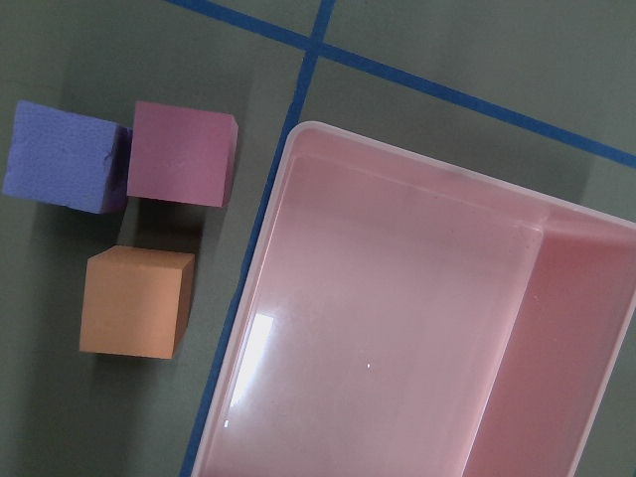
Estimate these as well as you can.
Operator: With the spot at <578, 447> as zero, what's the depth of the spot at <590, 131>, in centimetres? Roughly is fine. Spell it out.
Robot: eight centimetres
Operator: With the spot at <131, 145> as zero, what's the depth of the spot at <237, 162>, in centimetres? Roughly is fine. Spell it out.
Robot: seven centimetres
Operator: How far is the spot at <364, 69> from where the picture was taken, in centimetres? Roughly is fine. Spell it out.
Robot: thirty-six centimetres
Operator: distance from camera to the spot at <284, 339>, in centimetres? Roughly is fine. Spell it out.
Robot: thirty-seven centimetres
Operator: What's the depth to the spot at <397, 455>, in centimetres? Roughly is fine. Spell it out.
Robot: forty centimetres
